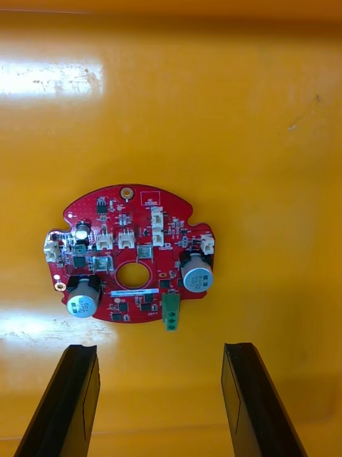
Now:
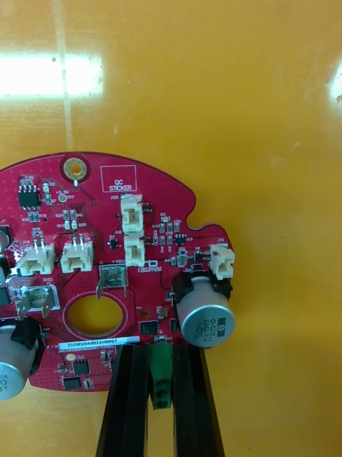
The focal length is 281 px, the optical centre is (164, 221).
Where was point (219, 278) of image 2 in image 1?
[205, 253]
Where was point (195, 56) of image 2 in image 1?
[194, 125]
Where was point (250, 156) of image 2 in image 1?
[226, 182]
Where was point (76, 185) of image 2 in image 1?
[127, 201]
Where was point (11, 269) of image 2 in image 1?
[88, 246]
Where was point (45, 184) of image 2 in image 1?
[110, 201]
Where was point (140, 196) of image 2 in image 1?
[161, 207]
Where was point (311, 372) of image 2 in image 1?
[267, 315]
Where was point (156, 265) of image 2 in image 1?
[169, 246]
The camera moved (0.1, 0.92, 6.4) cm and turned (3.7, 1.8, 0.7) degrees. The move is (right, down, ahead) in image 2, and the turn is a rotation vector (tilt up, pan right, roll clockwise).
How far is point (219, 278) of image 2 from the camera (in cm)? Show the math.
Same point in image 1: (205, 253)
Lens distortion: small
With the camera's turn undone = (205, 253) rotated by (-3.7, -1.8, -0.7) degrees = (197, 271)
Disparity in x = 197 − 219 = -22 px
Pixels from centre = 197 − 164 = 33 px
Depth = (focal length × move right − pixels from centre × move ahead) ÷ disparity = (281 × 0.1 − 33 × 6.4) ÷ (-22) = (28.1 − 211.2) ÷ (-22) = -183.1 ÷ (-22) = 8.3 cm
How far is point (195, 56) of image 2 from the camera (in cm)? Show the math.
Same point in image 1: (194, 125)
Lens distortion: small
With the camera's turn undone = (194, 125) rotated by (-3.7, -1.8, -0.7) degrees = (184, 145)
Disparity in y = 145 − 56 = 89 px
Pixels from centre = 145 − 221 = -76 px
Depth = (focal length × move down − pixels from centre × move ahead) ÷ disparity = (281 × 0.92 − (-76) × 6.4) ÷ 89 = (258.52 − (-486.4)) ÷ 89 = 744.92 ÷ 89 = 8.4 cm
